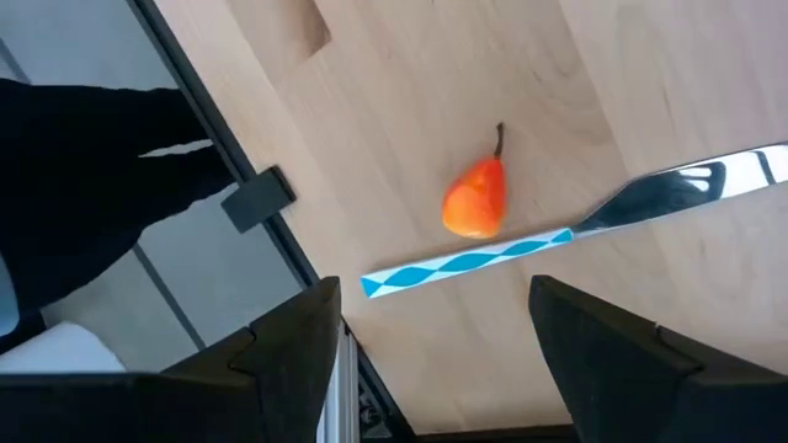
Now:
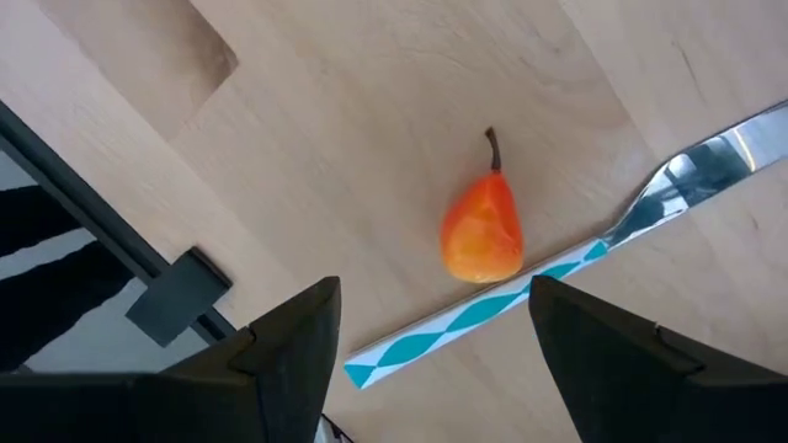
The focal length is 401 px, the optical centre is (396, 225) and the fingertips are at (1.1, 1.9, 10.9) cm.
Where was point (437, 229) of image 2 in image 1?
[444, 191]
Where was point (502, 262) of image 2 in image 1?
[485, 226]
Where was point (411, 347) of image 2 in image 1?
[411, 276]
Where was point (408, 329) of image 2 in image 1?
[412, 262]
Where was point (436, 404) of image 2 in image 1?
[422, 327]
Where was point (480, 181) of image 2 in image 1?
[482, 161]
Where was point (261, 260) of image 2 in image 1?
[319, 186]
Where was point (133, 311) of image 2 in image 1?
[226, 203]
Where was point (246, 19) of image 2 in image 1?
[343, 8]
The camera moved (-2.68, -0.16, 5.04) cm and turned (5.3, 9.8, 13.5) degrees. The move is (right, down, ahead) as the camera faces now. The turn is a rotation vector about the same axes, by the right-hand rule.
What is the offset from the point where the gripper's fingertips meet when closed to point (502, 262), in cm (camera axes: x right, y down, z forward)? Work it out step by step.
Match in image 1: (485, 226)
Lens distortion: small
Corrected for the turn = (485, 226) rotated by (-5.3, -9.8, -13.5) degrees = (418, 250)
Disparity in x = 418 - 502 = -84 px
Pixels from centre = 418 - 396 = 22 px
Depth = (focal length * move right - pixels from centre * move ahead) / disparity = (401 * (-2.68) - 22 * 5.04) / (-84) = (-1074.68 - 110.88) / (-84) = -1185.56 / (-84) = 14.1 cm
Right of the camera = (x - centre x) * depth / focal length = (502 - 396) * 14.1 / 401 = 3.7 cm
Down from the camera = (y - centre y) * depth / focal length = (262 - 225) * 14.1 / 401 = 1.3 cm
From the fingertips = (right, down, depth) - fingertips = (3.7, 1.3, 14.1) - (1.1, 1.9, 10.9) = (2.6, -0.6, 3.2) cm
Between the fingers? no
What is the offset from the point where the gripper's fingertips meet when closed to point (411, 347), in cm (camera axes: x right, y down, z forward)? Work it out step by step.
Match in image 1: (411, 276)
Lens distortion: small
Corrected for the turn = (411, 276) rotated by (-5.3, -9.8, -13.5) degrees = (359, 318)
Disparity in x = 359 - 411 = -52 px
Pixels from centre = 359 - 396 = -37 px
Depth = (focal length * move right - pixels from centre * move ahead) / disparity = (401 * (-2.68) - (-37) * 5.04) / (-52) = (-1074.68 - (-186.48)) / (-52) = -888.2 / (-52) = 17.1 cm
Right of the camera = (x - centre x) * depth / focal length = (411 - 396) * 17.1 / 401 = 0.6 cm
Down from the camera = (y - centre y) * depth / focal length = (347 - 225) * 17.1 / 401 = 5.2 cm
From the fingertips = (right, down, depth) - fingertips = (0.6, 5.2, 17.1) - (1.1, 1.9, 10.9) = (-0.5, 3.3, 6.2) cm
Between the fingers? no
